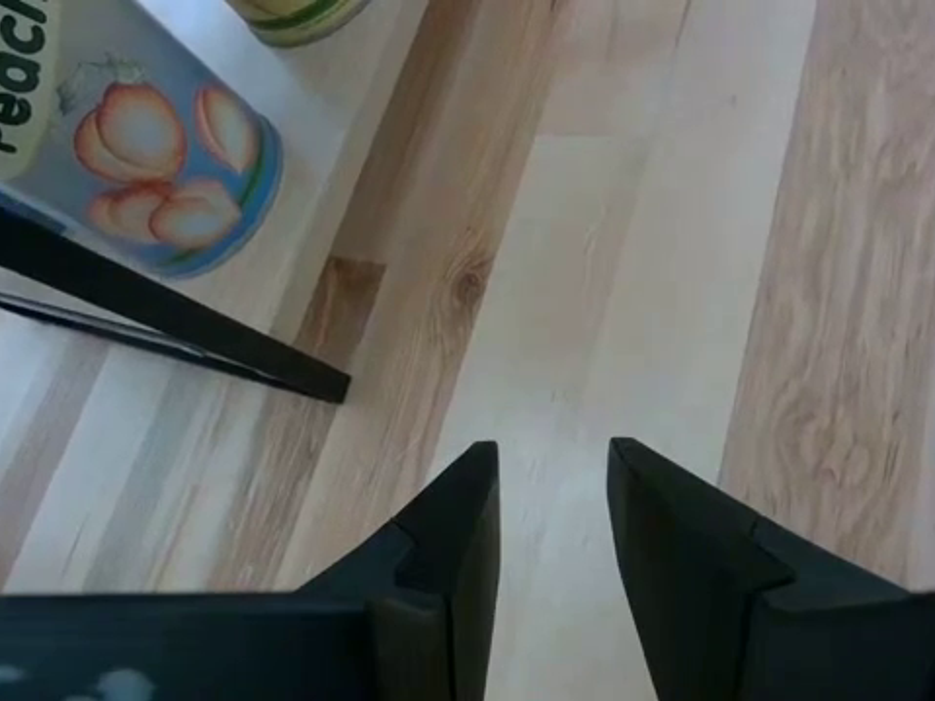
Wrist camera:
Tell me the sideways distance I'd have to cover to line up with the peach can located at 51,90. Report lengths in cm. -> Left by 11.3 cm.
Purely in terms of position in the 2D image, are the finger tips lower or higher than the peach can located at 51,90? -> Lower.
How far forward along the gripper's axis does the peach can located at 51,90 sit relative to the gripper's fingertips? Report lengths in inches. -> Approximately 2.4 in.
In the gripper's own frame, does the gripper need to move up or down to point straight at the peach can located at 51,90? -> Up.
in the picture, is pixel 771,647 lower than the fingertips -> Yes.
